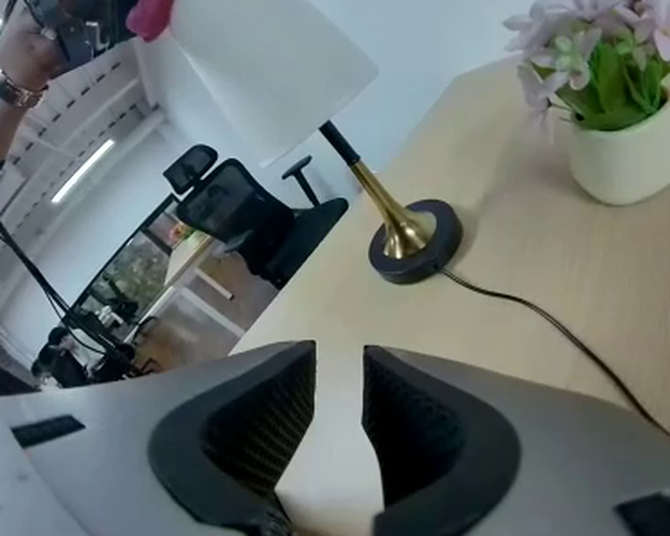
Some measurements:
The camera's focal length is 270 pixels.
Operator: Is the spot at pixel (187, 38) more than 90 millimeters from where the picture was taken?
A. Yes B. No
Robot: A
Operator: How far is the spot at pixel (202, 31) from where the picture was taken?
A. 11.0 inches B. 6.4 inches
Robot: B
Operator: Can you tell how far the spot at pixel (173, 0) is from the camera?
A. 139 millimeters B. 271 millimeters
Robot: A
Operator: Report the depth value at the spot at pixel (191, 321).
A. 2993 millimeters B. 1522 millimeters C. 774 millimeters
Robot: A
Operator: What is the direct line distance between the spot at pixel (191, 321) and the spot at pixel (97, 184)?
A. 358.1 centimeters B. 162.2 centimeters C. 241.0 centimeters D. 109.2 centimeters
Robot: C
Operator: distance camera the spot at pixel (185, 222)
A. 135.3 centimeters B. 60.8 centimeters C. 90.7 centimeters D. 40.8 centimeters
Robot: A
